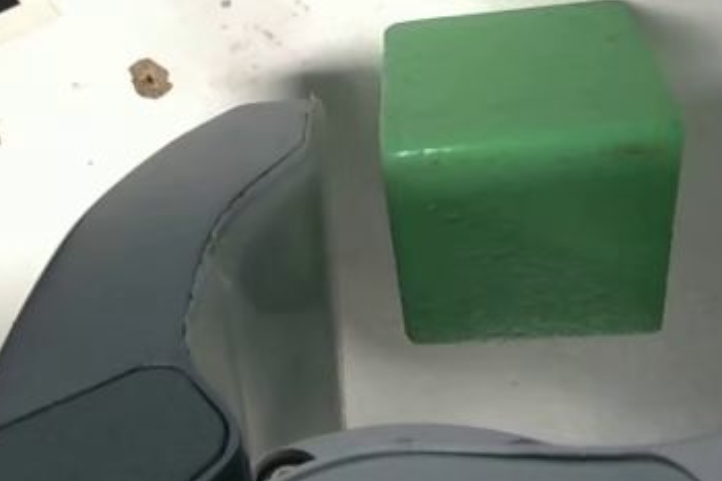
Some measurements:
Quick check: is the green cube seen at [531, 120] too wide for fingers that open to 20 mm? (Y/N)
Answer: Y
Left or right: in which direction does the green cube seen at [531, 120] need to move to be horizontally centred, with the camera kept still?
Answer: Left
